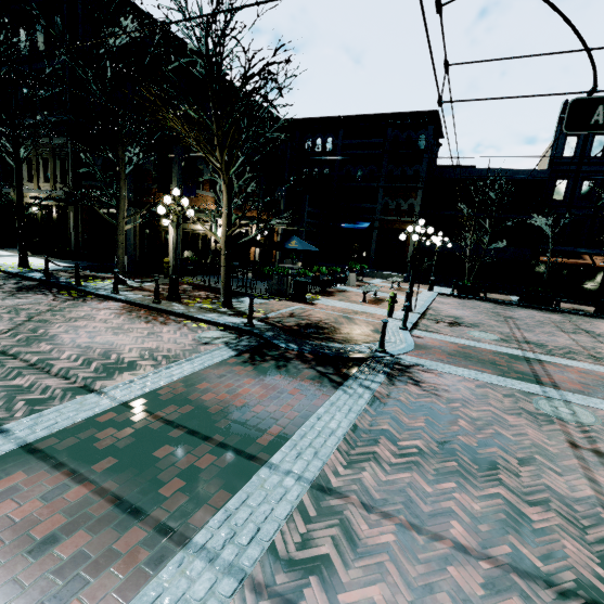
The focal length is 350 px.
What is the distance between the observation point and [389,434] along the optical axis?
5.10 meters

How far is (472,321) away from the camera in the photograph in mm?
14393

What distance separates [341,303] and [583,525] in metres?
11.3

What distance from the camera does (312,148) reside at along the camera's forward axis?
30302 mm

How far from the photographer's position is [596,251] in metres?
25.4

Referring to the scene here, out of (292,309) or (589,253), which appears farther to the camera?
(589,253)

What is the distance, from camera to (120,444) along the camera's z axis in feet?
13.8

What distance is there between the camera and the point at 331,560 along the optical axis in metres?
2.97

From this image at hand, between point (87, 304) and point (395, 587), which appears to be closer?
point (395, 587)

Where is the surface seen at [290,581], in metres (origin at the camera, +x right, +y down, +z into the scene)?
(-0.10, 2.25, 2.74)

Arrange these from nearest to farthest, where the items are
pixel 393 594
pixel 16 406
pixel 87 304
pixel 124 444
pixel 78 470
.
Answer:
pixel 393 594, pixel 78 470, pixel 124 444, pixel 16 406, pixel 87 304

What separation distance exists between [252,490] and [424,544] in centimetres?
176

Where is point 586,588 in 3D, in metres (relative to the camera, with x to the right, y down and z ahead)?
(2.44, 2.47, 2.98)

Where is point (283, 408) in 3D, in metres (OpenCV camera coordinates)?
(-0.30, 1.70, 5.51)

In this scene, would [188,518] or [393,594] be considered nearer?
[393,594]

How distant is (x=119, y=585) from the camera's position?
256 centimetres

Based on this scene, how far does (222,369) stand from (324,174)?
2510 cm

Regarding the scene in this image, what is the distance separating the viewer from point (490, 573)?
9.91 feet

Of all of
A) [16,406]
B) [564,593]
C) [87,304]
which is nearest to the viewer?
[564,593]

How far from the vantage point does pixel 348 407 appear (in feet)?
19.0

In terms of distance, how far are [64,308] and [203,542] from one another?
946 cm

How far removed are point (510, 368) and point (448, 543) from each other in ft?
22.0

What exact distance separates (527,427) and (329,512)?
4114 mm
